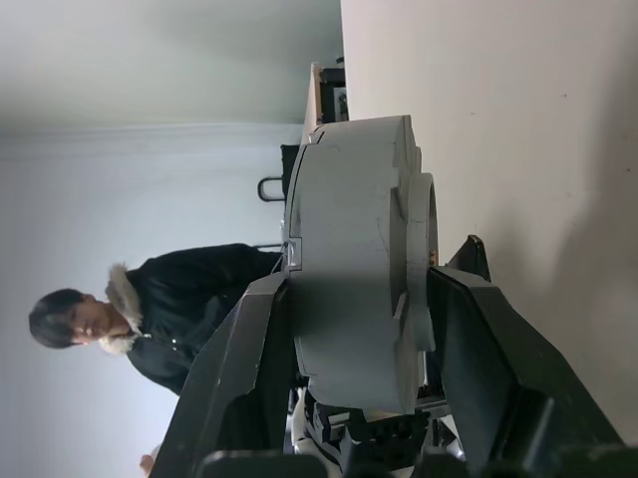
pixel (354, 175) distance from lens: 9.1 centimeters
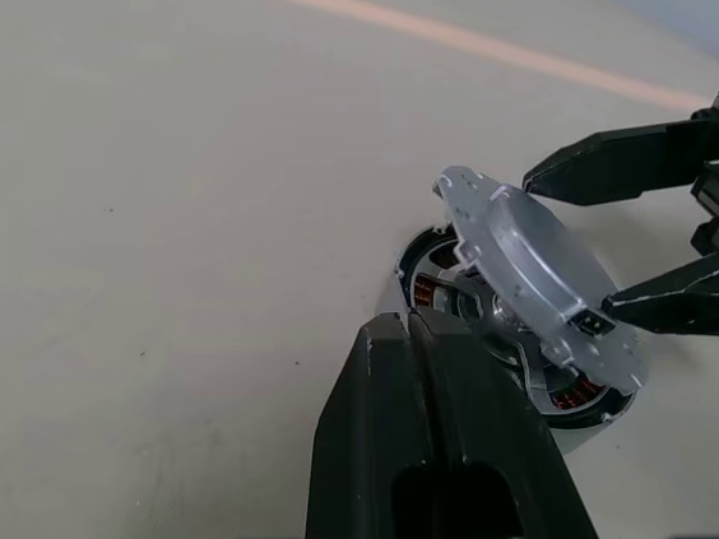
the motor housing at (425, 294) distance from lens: 16.3 centimeters
